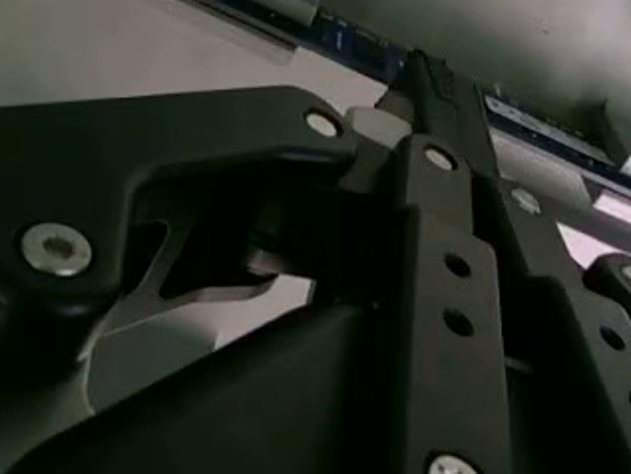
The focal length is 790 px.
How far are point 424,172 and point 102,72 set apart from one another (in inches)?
4.24

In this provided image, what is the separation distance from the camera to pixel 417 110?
0.471 ft

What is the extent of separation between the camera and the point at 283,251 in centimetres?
11.6

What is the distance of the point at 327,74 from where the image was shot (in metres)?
0.189

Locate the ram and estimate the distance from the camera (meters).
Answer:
[357, 44], 0.168 meters

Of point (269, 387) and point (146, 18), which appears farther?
point (146, 18)

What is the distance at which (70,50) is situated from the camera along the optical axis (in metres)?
0.191

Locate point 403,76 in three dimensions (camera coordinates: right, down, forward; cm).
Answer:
(1.8, -3.2, 15.7)

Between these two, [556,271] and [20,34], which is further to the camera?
[20,34]

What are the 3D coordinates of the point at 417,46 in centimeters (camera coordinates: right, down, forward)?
(2.4, -4.5, 18.2)

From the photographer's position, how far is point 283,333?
0.085m

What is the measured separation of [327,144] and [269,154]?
0.037ft

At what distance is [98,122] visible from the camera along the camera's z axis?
3.84 inches

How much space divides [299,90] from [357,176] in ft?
0.056

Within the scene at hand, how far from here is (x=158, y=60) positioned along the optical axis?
0.191 m

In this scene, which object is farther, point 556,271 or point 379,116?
point 379,116

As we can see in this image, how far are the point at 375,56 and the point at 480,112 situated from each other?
2.9 cm

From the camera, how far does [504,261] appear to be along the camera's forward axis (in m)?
0.113
